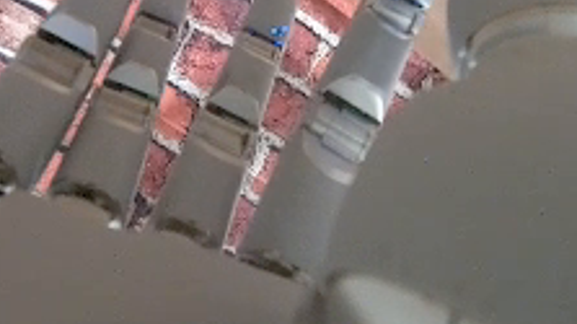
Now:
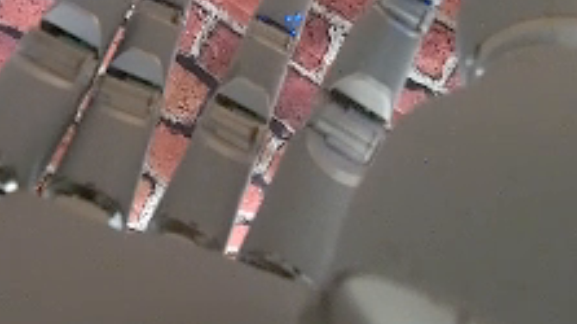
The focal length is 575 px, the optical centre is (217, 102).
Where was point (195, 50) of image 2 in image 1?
hidden
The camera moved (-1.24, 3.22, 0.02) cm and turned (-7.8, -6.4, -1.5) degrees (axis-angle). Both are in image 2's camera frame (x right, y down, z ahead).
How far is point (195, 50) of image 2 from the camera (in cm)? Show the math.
In image 1: hidden, so can't triangulate
Estimated depth ≈ 73.1 cm
